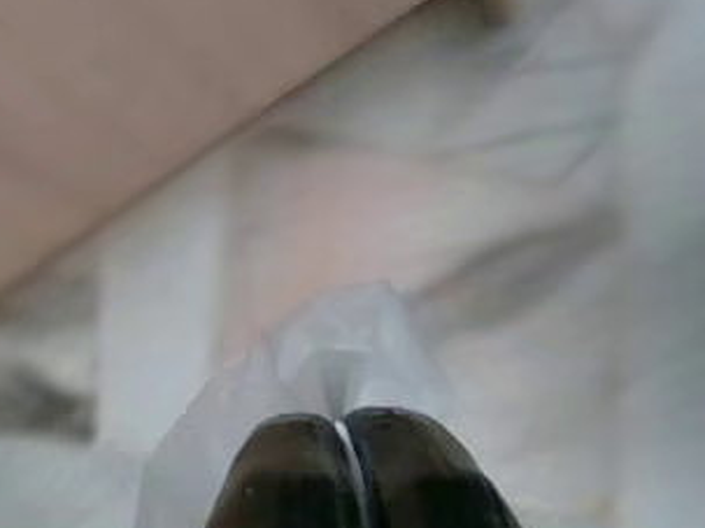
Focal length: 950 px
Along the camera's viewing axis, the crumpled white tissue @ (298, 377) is 11.6cm out.
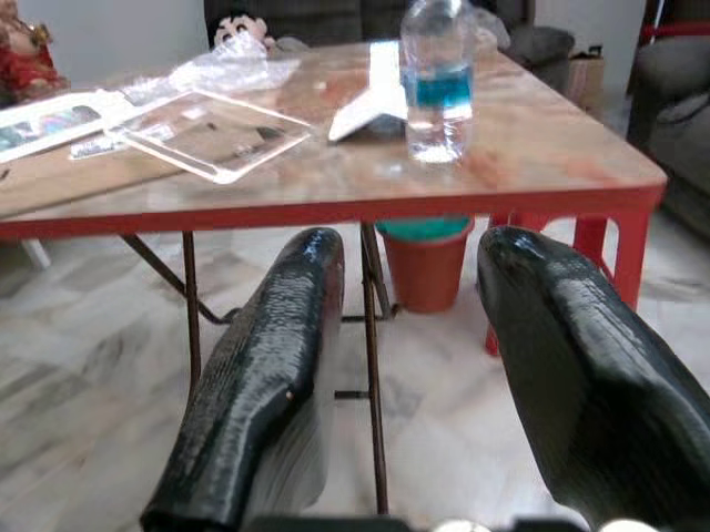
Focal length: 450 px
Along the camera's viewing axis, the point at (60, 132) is 51.4cm out.
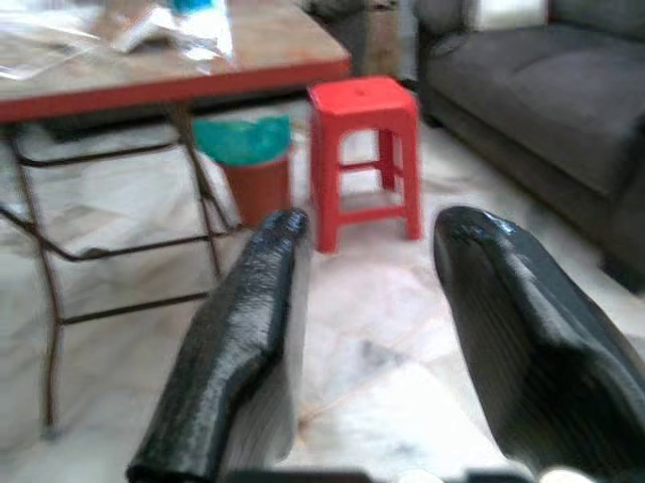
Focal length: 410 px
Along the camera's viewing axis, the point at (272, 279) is 6.4cm out.
